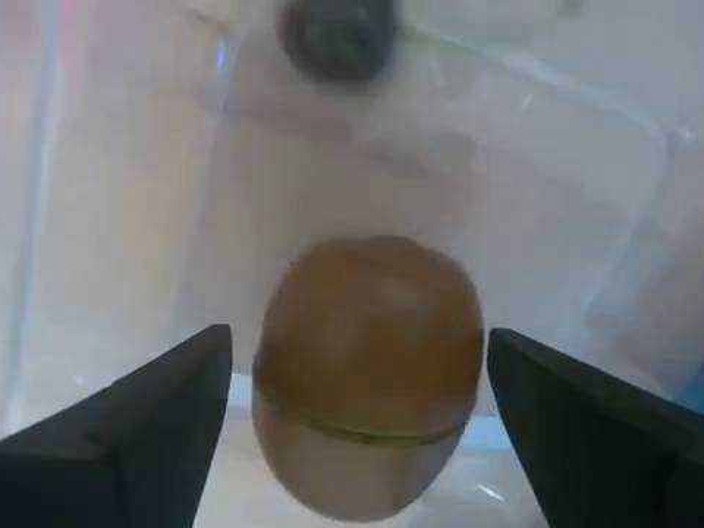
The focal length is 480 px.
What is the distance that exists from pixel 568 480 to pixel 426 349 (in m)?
0.03

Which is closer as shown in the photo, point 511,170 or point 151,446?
point 151,446

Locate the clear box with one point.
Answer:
(616, 178)

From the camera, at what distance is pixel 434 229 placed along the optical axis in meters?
0.14

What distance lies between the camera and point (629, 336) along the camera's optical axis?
0.16 m

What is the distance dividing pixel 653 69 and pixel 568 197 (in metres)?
0.04

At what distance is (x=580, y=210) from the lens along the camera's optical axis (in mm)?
140

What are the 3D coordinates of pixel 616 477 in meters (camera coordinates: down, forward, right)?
(0.029, 0.067, 0.036)

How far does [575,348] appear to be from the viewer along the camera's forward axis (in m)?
0.16

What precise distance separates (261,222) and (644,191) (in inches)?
4.28

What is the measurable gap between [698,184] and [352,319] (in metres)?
0.12

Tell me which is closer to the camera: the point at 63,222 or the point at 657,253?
the point at 63,222

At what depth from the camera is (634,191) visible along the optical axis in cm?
14.0

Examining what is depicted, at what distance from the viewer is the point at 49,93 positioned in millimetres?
106

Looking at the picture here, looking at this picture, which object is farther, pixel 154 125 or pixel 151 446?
pixel 154 125

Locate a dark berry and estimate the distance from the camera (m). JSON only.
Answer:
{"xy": [330, 35], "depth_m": 0.112}

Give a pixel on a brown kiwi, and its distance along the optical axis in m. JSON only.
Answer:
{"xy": [367, 374], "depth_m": 0.096}

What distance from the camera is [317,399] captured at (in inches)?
3.81

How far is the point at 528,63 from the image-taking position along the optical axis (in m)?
0.12

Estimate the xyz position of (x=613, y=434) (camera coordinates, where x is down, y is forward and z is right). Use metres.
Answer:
(0.023, 0.067, 0.036)
